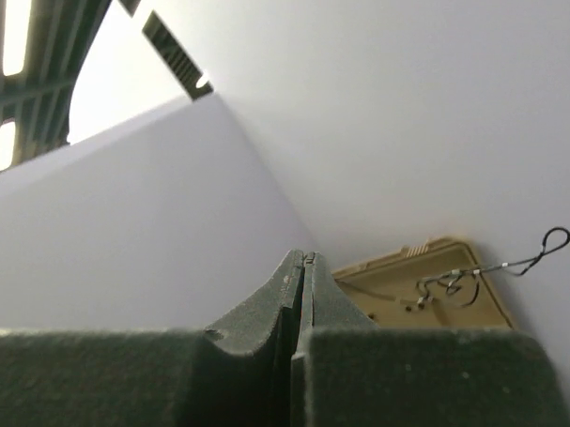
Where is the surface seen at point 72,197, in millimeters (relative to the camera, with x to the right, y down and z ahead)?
(-383, -29, 773)

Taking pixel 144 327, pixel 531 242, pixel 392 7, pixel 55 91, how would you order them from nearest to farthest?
pixel 392 7, pixel 531 242, pixel 144 327, pixel 55 91

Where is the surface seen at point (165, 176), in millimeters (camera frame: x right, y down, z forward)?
(-245, -76, 866)

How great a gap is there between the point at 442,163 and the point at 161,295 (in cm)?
57.0

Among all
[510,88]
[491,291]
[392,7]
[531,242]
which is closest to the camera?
[510,88]

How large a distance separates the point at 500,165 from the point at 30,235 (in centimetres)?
76.6

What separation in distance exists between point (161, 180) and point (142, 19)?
0.596 metres

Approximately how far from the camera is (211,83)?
996mm

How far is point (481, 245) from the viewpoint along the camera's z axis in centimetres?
65.8

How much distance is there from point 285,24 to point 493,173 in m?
0.435

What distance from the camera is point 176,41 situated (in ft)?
3.508

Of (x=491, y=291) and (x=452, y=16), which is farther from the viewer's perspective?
(x=491, y=291)

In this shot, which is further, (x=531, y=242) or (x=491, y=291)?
(x=491, y=291)

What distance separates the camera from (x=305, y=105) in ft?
2.594

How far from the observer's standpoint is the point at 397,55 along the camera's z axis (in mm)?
583

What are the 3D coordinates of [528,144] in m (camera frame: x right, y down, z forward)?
(0.323, -0.092, 0.511)

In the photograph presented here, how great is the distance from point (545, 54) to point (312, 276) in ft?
1.587

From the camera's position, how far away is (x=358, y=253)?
91.9cm

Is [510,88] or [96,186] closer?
[510,88]

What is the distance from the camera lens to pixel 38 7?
120.51 inches

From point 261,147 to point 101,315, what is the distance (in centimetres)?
48.9

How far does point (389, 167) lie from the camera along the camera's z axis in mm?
717

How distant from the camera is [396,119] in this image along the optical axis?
0.648 metres
